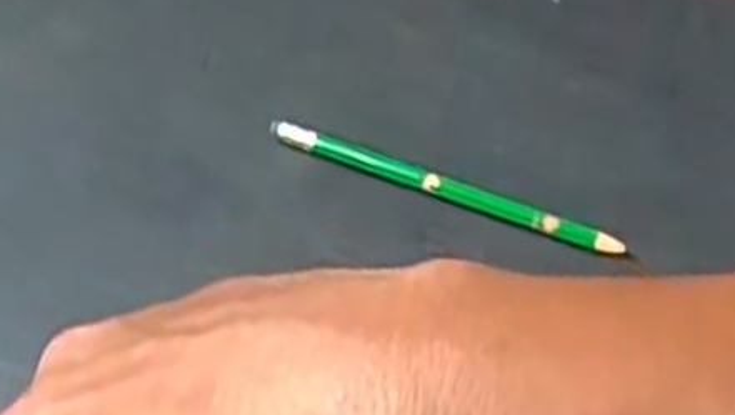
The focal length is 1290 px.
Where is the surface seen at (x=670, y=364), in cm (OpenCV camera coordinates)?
(5.9, 3.0, 24.8)

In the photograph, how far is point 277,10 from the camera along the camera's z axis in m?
0.537

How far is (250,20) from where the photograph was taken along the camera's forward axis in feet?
1.758

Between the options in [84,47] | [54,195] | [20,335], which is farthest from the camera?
[84,47]

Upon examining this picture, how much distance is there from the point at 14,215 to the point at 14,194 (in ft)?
0.038

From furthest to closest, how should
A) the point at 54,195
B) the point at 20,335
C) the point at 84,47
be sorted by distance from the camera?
the point at 84,47 → the point at 54,195 → the point at 20,335

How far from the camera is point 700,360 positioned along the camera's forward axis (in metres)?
0.249

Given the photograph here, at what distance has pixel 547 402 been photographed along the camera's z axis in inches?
9.54

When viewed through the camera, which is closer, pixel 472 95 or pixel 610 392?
pixel 610 392

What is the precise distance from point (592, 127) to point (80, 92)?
0.204 metres

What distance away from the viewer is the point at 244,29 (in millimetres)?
533

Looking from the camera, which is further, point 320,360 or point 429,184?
point 429,184

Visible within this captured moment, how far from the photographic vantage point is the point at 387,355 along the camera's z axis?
248mm

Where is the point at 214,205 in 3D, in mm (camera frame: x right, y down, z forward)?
(-56, -1, 474)

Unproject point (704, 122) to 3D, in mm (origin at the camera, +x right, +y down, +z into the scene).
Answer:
(130, -33, 493)

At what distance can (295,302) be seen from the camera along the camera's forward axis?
0.876 feet

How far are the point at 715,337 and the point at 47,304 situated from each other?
26.5 cm

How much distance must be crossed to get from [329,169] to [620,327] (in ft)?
0.794

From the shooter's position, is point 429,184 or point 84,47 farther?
point 84,47

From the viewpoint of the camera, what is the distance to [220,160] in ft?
1.602

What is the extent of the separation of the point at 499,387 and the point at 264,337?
0.049 meters

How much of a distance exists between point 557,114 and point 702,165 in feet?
0.195

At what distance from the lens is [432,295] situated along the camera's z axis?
0.854ft
